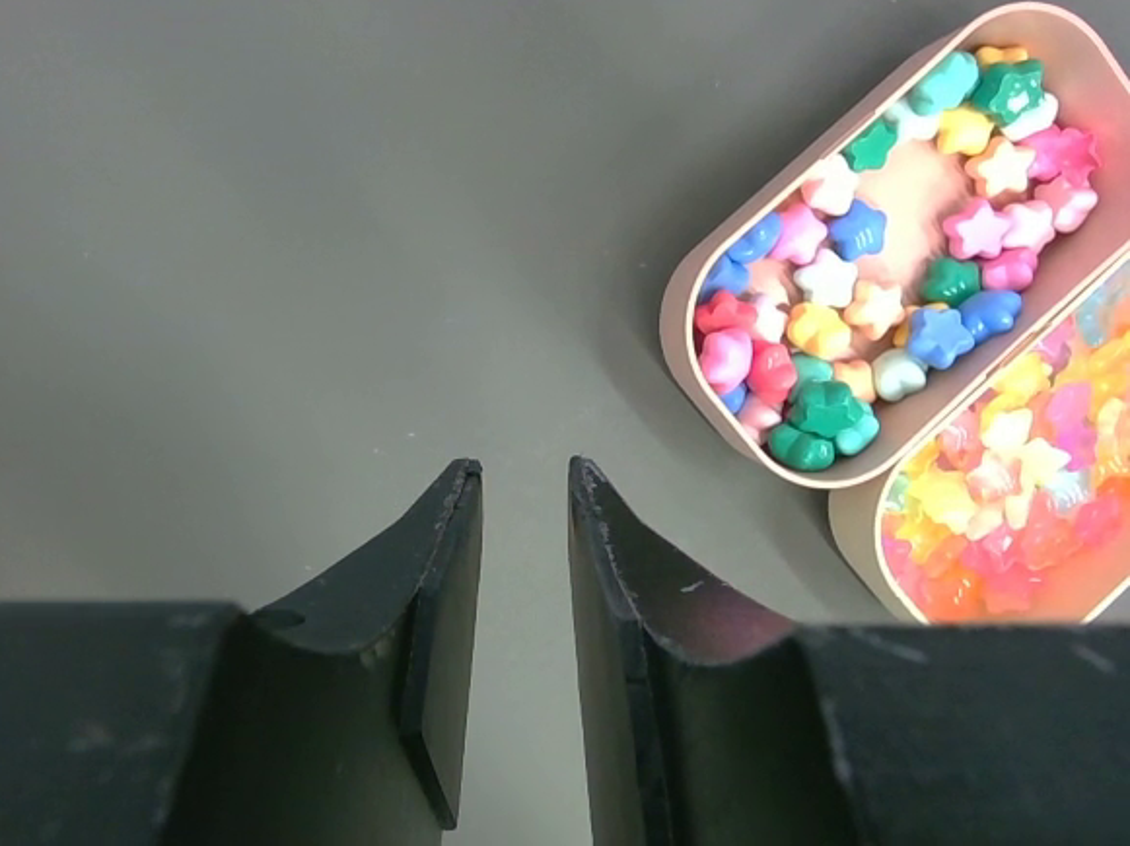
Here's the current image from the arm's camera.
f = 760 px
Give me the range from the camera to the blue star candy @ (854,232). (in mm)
290mm
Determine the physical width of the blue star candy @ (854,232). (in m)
0.022m
